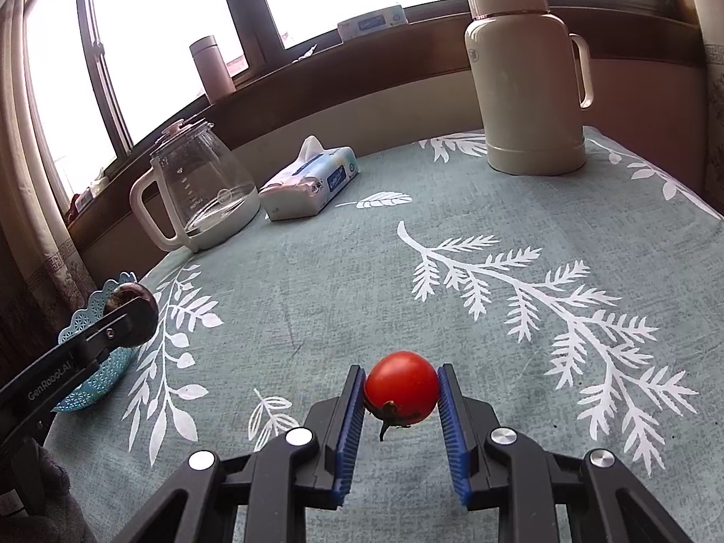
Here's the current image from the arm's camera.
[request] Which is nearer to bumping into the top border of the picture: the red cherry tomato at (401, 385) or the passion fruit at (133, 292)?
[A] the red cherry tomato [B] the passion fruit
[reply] [B] the passion fruit
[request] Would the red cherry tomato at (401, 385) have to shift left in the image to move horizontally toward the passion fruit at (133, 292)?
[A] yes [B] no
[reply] [A] yes
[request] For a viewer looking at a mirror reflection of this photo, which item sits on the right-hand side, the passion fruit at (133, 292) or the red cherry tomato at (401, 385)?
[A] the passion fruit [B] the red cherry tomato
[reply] [A] the passion fruit
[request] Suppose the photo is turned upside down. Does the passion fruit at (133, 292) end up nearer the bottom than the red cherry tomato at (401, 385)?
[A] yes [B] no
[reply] [A] yes
